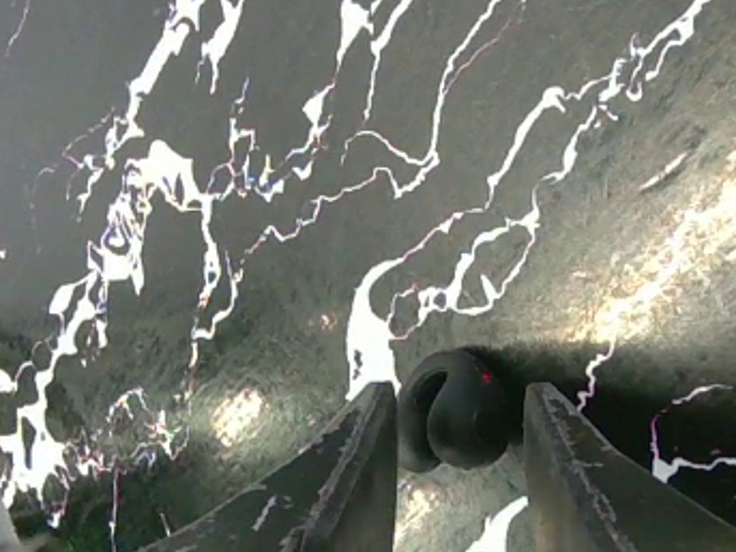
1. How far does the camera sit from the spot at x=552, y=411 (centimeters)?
It's 12 cm away.
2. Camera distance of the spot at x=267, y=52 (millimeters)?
Close to 194 mm.
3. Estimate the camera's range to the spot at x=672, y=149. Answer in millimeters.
I'd say 130 mm.
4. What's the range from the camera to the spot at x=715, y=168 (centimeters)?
Somewhere near 13 cm.
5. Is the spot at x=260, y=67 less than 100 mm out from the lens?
No
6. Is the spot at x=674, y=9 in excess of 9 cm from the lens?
Yes
